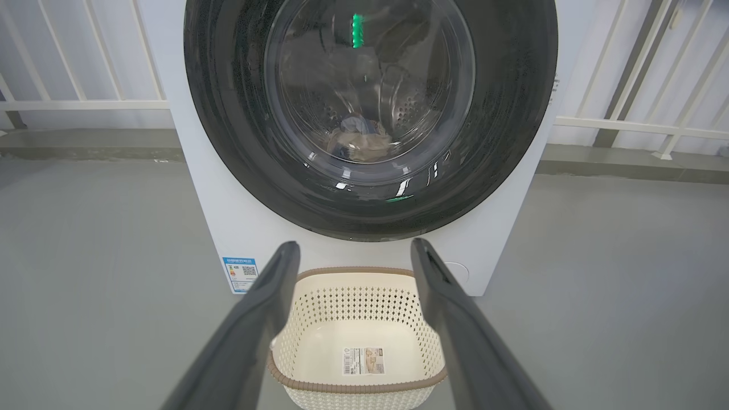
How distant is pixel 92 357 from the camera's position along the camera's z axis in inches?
19.35

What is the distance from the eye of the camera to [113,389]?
1.470 feet

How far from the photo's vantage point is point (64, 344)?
50.7 centimetres

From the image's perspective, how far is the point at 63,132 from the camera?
1157 mm

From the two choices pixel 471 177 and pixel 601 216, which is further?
pixel 601 216

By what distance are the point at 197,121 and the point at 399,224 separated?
33.9 cm

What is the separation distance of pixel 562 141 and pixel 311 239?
1.398 meters

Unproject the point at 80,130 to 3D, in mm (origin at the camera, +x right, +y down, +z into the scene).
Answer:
(-1242, -301, 1167)

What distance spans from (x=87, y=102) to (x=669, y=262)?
203.6 cm

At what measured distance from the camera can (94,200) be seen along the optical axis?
91.0 cm

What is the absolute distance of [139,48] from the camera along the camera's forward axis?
0.921m

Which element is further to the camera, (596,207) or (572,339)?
(596,207)

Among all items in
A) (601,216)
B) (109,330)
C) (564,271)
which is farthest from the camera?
(601,216)

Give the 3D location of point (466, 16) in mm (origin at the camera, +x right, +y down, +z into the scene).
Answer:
(121, -212, 315)

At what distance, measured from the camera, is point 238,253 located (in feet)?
1.779

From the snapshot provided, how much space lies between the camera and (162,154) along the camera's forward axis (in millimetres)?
1075

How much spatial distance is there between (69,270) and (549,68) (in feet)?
3.518

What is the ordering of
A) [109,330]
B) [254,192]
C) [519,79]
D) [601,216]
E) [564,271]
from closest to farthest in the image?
[519,79], [254,192], [109,330], [564,271], [601,216]

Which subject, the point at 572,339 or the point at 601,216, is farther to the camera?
the point at 601,216

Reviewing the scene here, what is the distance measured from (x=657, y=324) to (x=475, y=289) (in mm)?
411

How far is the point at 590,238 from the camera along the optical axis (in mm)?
831

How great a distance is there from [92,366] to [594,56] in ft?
6.032

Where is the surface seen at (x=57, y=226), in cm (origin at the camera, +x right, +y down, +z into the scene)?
(-92.9, 8.4, 80.3)
